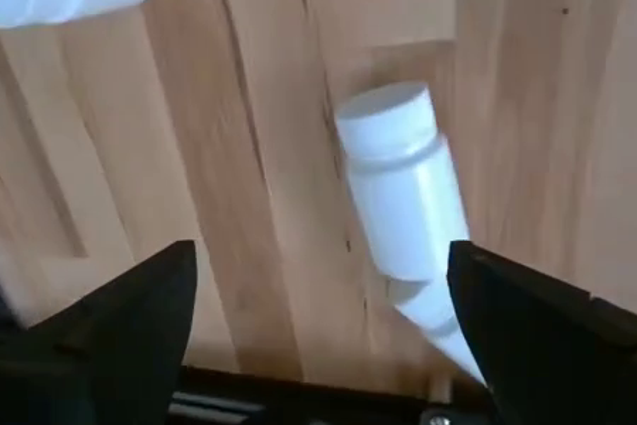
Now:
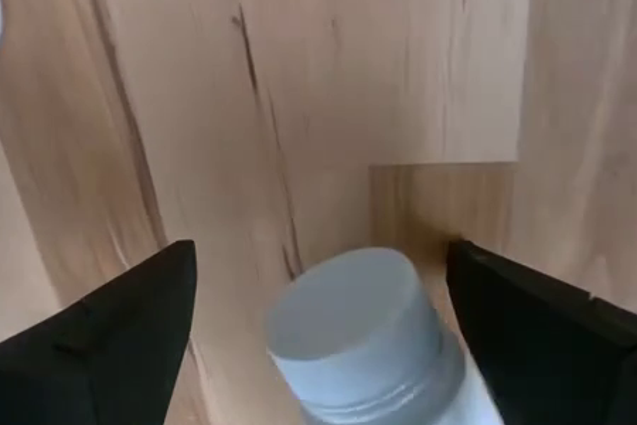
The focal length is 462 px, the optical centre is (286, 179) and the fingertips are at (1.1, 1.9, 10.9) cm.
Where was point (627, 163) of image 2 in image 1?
[516, 37]
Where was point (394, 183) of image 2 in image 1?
[386, 56]
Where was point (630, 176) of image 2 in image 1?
[519, 45]
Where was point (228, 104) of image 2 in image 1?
[289, 19]
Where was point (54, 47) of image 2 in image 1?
out of view
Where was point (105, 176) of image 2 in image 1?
[216, 72]
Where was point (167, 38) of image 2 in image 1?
out of view
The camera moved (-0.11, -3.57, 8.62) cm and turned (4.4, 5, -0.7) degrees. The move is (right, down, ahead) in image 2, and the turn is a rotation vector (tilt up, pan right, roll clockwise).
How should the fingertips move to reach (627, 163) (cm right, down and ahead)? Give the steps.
Same point in image 1: (516, 37)
Lens distortion: small
Without the rotation = (516, 37) rotated by (-4.4, -5, 0.7) degrees = (465, 82)
Disparity in x = 465 - 627 = -162 px
Pixels from centre = 465 - 286 = 179 px
Depth = (focal length · move right - pixels from centre · move ahead) / disparity = (462 · (-0.11) - 179 · 8.62) / (-162) = (-50.82 - 1542.98) / (-162) = -1593.8 / (-162) = 9.8 cm
Right of the camera = (x - centre x) · depth / focal length = (627 - 286) · 9.8 / 462 = 7.2 cm
Down from the camera = (y - centre y) · depth / focal length = (163 - 179) · 9.8 / 462 = -0.3 cm
Offset = (right, down, depth) - fingertips = (7.2, -0.3, 9.8) - (1.1, 1.9, 10.9) = (6.1, -2.2, -1.1) cm
Between the fingers? no
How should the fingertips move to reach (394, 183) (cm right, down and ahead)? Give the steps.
Same point in image 1: (386, 56)
Lens distortion: small
Without the rotation = (386, 56) rotated by (-4.4, -5, 0.7) degrees = (344, 96)
Disparity in y = 96 - 183 = -87 px
Pixels from centre = 96 - 179 = -83 px
Depth = (focal length · move down - pixels from centre · move ahead) / disparity = (462 · (-3.57) - (-83) · 8.62) / (-87) = (-1649.34 - (-715.46)) / (-87) = -933.88 / (-87) = 10.7 cm
Right of the camera = (x - centre x) · depth / focal length = (394 - 286) · 10.7 / 462 = 2.5 cm
Down from the camera = (y - centre y) · depth / focal length = (183 - 179) · 10.7 / 462 = 0.1 cm
Offset = (right, down, depth) - fingertips = (2.5, 0.1, 10.7) - (1.1, 1.9, 10.9) = (1.4, -1.8, -0.2) cm
Between the fingers? maybe
